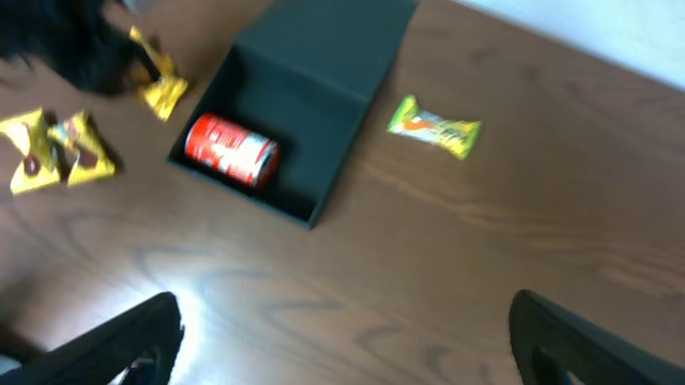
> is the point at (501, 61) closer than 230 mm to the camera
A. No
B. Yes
A. No
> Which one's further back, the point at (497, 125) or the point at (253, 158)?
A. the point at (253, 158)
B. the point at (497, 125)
B. the point at (497, 125)
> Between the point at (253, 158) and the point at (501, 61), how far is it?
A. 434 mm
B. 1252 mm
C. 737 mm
A. 434 mm
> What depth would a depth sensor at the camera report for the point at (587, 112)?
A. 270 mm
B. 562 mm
B. 562 mm
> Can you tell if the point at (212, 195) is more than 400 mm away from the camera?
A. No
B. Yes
B. Yes
